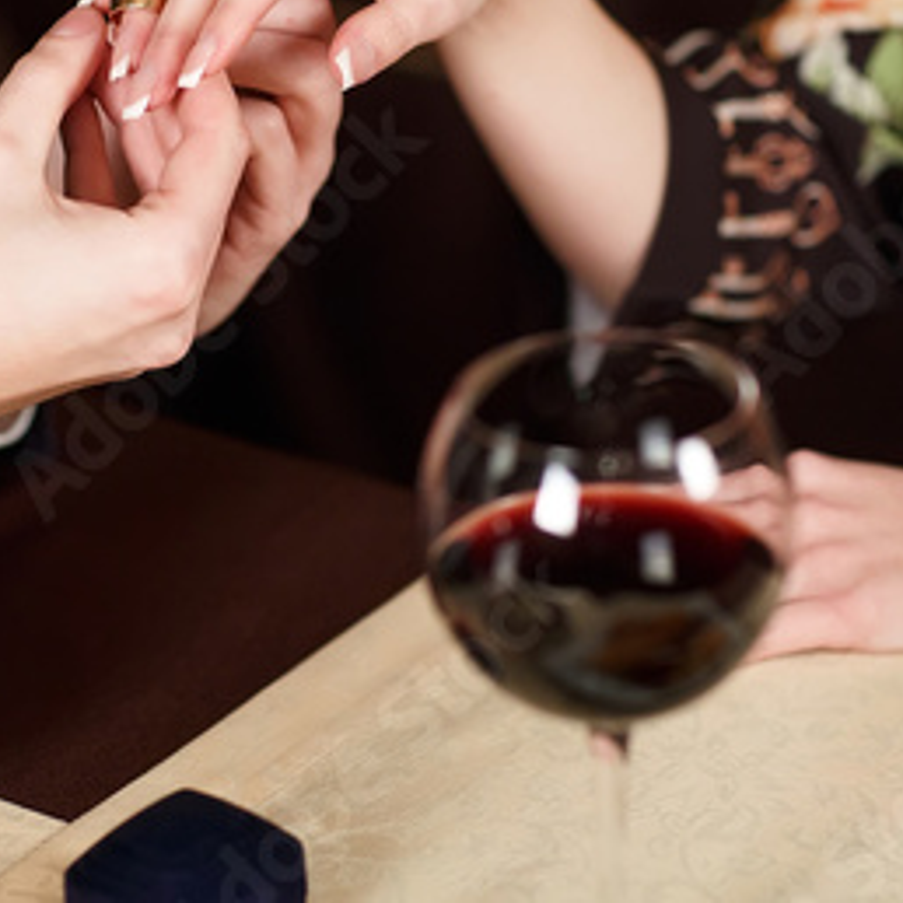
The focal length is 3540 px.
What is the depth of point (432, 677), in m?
0.926
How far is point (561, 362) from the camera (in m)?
0.803
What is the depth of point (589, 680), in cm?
73.9
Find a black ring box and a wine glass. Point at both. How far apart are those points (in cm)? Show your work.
Black ring box: pixel (190, 859), depth ≈ 79.8 cm
Wine glass: pixel (607, 526), depth ≈ 74.9 cm
Difference across the image ≈ 11.8 cm
Depth difference = 79.8 − 74.9 = 4.9 cm
Distance = √(difference across the image² + depth difference²) = √(11.8² + 4.9²) = 12.8 cm
